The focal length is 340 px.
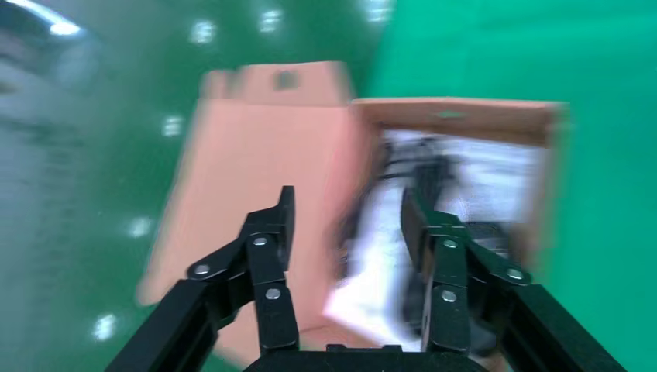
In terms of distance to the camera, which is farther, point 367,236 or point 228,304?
point 367,236

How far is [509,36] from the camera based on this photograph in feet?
1.11

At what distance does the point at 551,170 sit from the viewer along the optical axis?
0.947 ft

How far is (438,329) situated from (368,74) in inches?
15.72

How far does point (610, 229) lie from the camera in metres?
0.26

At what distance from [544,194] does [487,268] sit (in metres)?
0.22

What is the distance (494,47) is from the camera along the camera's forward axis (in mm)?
346

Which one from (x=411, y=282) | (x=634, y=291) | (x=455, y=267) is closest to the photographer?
(x=455, y=267)

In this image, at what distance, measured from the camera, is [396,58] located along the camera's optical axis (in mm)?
417

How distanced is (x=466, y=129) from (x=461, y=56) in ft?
0.29

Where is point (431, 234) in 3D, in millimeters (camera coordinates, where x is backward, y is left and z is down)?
(-125, -38, 17)

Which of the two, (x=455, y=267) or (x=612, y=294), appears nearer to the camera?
(x=455, y=267)

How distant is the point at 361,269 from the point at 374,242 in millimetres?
33

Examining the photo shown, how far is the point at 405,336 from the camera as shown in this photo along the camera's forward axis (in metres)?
0.33

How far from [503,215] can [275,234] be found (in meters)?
0.25

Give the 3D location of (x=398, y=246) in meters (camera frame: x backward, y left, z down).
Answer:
(-0.355, -0.073, 0.060)

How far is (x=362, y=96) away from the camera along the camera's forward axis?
0.43 metres

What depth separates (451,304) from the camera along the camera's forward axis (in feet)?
0.30

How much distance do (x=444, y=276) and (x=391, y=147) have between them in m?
0.30

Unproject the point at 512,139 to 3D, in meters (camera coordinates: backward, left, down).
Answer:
(-0.312, -0.170, -0.047)

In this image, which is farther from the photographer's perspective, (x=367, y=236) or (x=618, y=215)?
(x=367, y=236)

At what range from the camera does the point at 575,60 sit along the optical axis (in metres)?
0.30

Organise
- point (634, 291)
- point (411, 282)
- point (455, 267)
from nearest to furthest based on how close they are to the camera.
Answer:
point (455, 267)
point (634, 291)
point (411, 282)
